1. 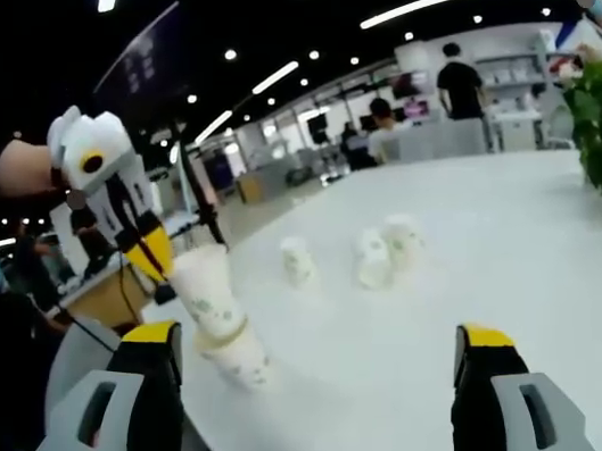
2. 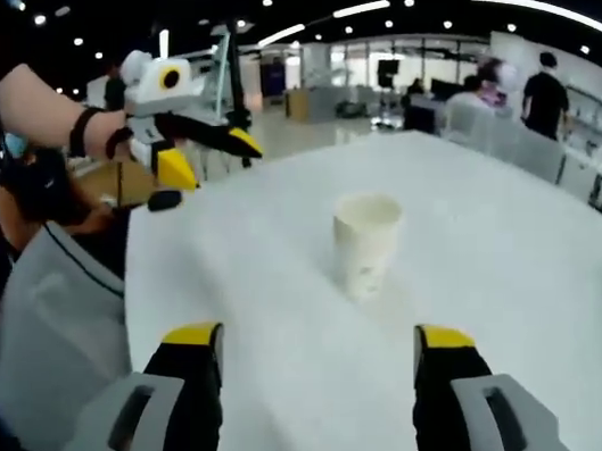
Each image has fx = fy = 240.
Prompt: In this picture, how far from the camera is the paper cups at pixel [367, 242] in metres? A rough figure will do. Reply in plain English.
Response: Close to 0.2 metres.

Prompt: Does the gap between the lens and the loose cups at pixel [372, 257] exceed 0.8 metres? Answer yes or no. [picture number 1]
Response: No

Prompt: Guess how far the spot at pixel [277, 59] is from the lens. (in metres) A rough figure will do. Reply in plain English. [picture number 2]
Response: The camera is 4.3 metres from the spot at pixel [277, 59].

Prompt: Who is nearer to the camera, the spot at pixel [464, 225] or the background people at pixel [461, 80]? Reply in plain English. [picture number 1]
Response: That would be the spot at pixel [464, 225].

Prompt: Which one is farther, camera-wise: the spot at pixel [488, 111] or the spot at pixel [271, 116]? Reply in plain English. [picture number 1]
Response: The spot at pixel [271, 116] is the farther one.

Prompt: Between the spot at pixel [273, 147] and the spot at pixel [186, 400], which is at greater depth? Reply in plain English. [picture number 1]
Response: It's the spot at pixel [273, 147].

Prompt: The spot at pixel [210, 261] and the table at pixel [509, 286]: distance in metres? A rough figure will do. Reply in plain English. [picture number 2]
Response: Best guess: 0.5 metres.

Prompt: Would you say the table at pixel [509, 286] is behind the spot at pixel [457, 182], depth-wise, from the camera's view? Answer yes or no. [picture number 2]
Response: No

